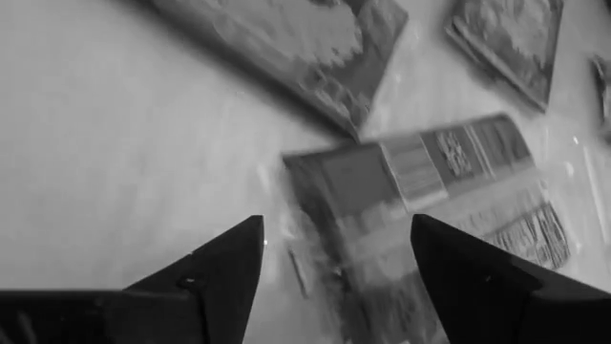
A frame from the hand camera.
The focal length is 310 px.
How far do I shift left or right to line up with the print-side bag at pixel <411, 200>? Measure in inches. 1.5 in right or so.
